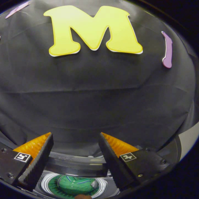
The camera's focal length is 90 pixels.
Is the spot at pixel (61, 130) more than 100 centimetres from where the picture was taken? Nope
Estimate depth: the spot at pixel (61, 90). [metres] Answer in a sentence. In camera coordinates, the spot at pixel (61, 90) has a depth of 0.368 metres.
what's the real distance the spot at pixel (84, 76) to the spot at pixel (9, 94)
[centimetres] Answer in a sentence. The 3D distance between the spot at pixel (84, 76) and the spot at pixel (9, 94) comes to 48.6 centimetres.
